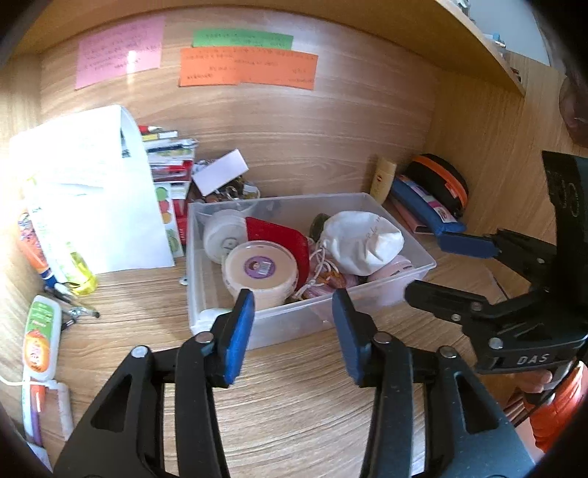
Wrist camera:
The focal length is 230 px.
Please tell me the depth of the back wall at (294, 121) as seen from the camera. 387 millimeters
